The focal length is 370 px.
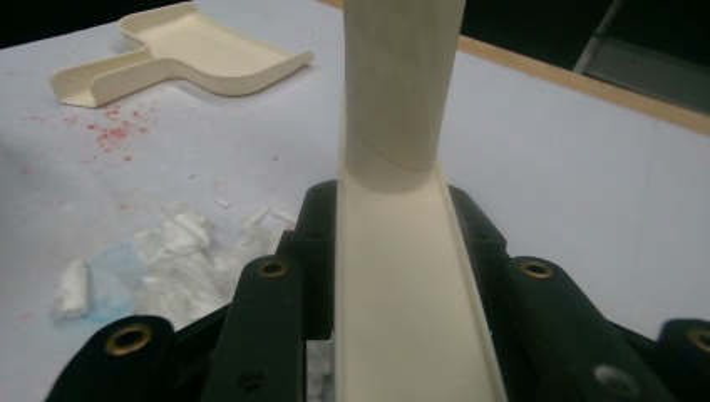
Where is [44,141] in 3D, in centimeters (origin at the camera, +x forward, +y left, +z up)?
(24.6, 21.1, 4.0)

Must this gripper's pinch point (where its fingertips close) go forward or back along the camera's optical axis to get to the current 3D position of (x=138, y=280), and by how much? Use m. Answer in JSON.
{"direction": "forward", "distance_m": 0.069}

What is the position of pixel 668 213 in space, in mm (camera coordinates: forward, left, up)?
(250, -218, -9)

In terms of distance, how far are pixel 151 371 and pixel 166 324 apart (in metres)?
0.010

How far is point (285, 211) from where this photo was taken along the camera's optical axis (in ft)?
0.725

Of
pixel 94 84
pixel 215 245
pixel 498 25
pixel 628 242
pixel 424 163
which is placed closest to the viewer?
pixel 424 163

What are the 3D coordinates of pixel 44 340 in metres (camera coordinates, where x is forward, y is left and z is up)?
(0.158, 0.136, -0.061)

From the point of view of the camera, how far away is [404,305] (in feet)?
0.233

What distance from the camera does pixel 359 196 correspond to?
92mm

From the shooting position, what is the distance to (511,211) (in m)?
0.238

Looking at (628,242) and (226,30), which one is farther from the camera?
(226,30)

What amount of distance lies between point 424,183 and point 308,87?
25.6 cm

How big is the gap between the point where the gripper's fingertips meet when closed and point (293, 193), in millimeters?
129

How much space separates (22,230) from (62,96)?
0.130m

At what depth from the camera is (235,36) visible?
38.0 cm

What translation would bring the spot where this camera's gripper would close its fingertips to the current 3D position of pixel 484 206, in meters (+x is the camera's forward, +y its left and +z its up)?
(0.127, -0.077, 0.003)

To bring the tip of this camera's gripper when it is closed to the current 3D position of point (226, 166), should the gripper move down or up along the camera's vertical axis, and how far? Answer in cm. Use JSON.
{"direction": "up", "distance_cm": 2.9}

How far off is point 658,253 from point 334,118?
239mm

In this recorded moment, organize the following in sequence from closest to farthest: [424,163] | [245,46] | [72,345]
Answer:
1. [424,163]
2. [72,345]
3. [245,46]

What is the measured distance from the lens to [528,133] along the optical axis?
0.305 meters

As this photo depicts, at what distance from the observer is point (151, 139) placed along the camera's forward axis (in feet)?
0.845

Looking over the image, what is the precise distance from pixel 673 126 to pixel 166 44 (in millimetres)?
487

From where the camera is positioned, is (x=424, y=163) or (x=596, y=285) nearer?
(x=424, y=163)

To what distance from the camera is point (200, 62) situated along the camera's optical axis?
13.24 inches

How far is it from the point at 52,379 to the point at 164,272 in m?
0.058

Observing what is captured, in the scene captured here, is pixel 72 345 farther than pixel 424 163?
Yes

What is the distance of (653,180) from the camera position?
275 millimetres
